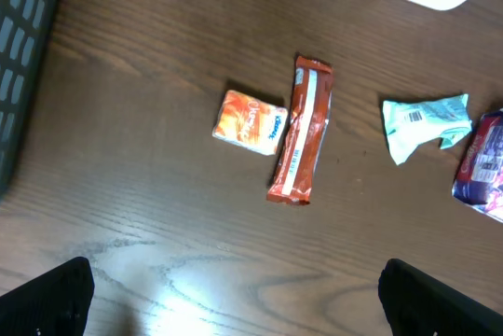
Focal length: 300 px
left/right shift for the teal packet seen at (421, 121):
0.226 m to the right.
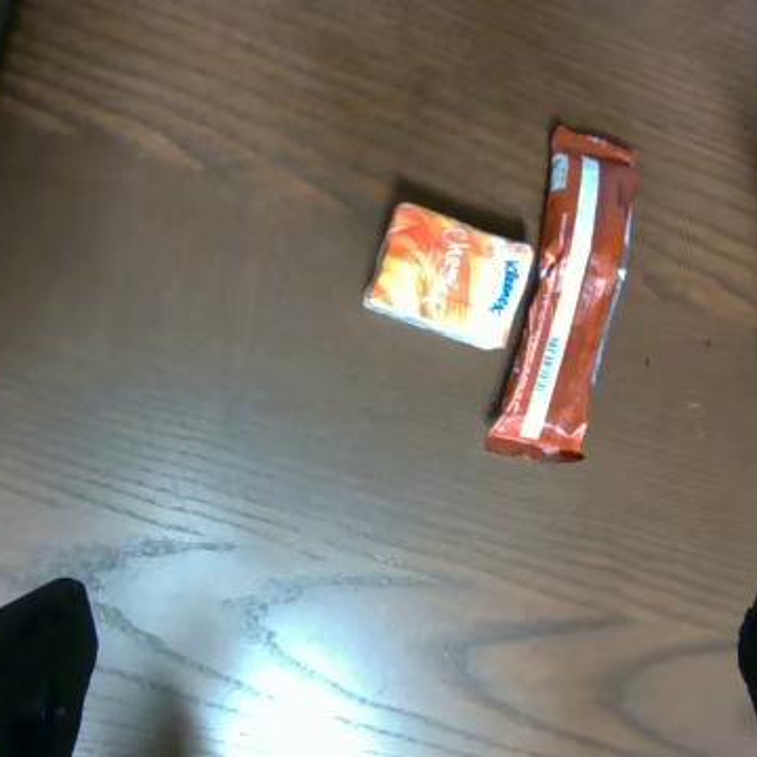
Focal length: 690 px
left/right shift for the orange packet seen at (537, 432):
0.063 m to the right.
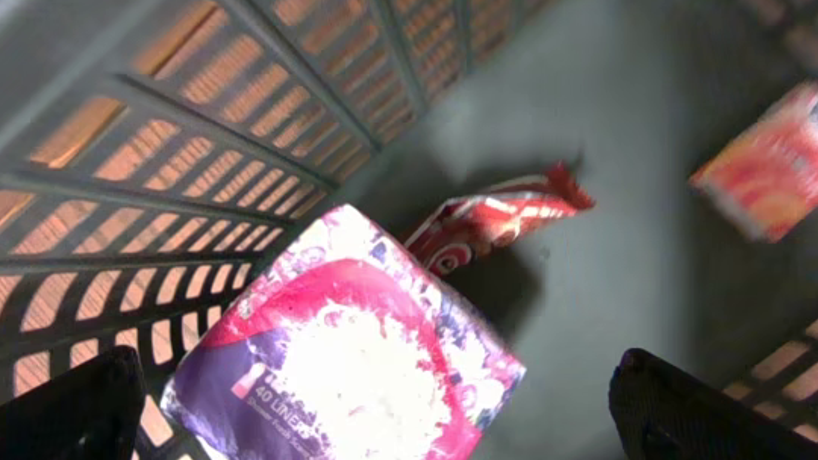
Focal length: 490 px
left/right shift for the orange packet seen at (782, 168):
0.218 m to the right.
